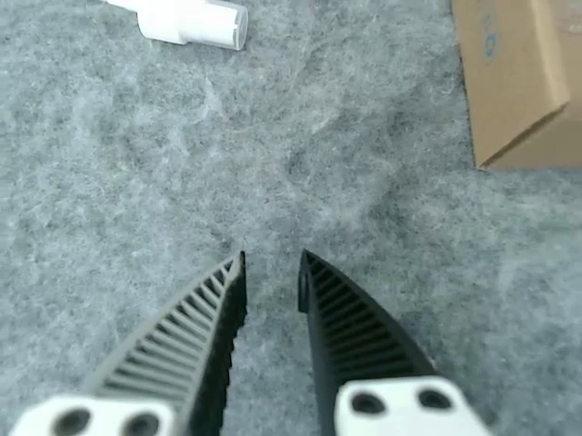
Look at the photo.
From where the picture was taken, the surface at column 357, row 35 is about 16.7cm away.
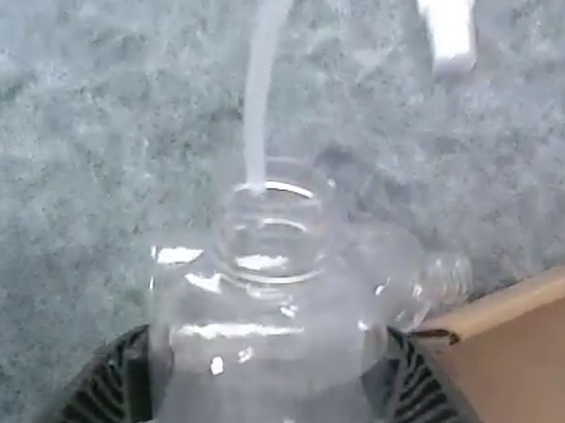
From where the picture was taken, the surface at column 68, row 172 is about 22.5cm away.
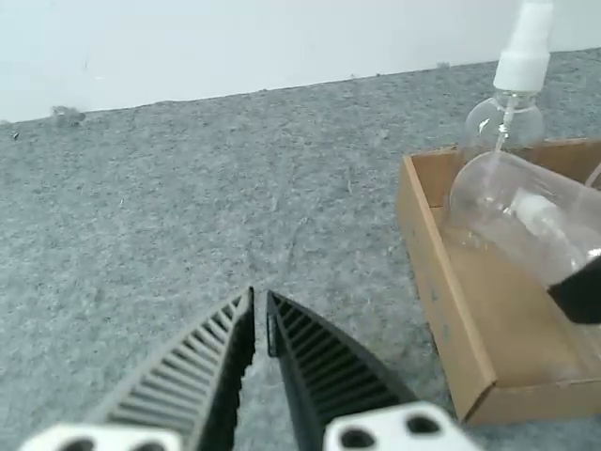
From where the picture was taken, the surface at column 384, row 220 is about 37.4cm away.
